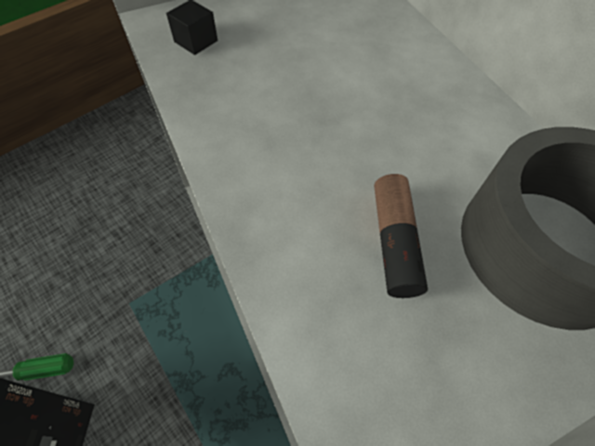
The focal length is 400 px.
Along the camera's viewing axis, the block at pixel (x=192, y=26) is 300 mm out.
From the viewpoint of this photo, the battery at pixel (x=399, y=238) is 212 mm away.
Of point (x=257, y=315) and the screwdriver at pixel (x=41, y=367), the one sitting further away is the screwdriver at pixel (x=41, y=367).
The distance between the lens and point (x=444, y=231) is 238 mm.
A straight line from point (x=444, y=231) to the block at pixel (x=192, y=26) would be 236 mm long.
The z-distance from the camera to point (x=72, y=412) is 391 mm.
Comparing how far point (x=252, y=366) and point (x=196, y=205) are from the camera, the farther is point (x=196, y=205).
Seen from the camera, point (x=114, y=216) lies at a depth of 559 mm.
